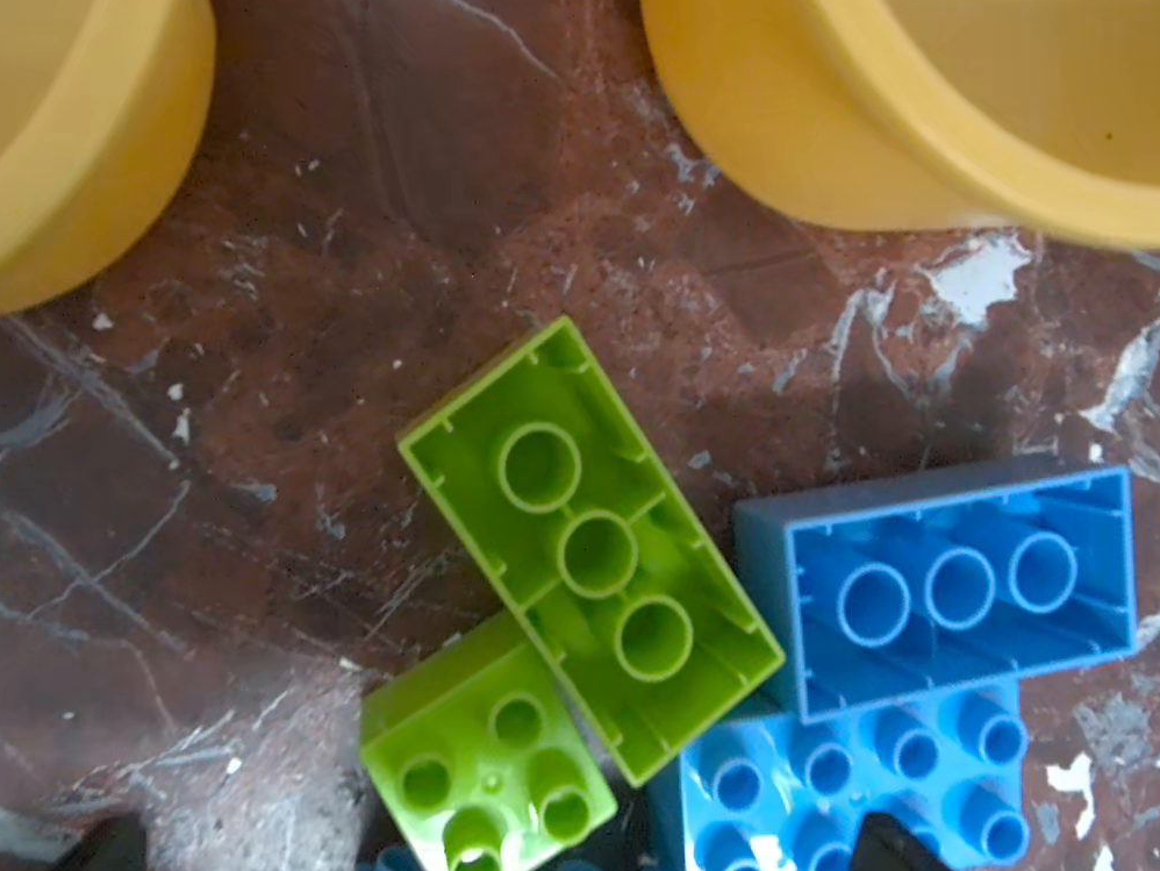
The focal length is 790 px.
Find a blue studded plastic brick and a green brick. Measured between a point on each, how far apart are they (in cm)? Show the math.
Blue studded plastic brick: pixel (937, 578), depth ≈ 13.9 cm
Green brick: pixel (535, 462), depth ≈ 12.5 cm
Offset across the image ≈ 7.5 cm
Depth offset = 13.9 - 12.5 = 1.4 cm
Straight-line distance = sqrt(offset across the image^2 + depth offset^2) = sqrt(7.5^2 + 1.4^2) = 7.6 cm
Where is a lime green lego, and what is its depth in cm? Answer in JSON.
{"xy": [472, 748], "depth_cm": 12.4}
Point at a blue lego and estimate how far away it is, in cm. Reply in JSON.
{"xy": [767, 795], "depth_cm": 13.4}
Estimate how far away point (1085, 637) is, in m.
0.139
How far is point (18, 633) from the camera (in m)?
0.131
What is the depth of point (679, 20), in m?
0.116
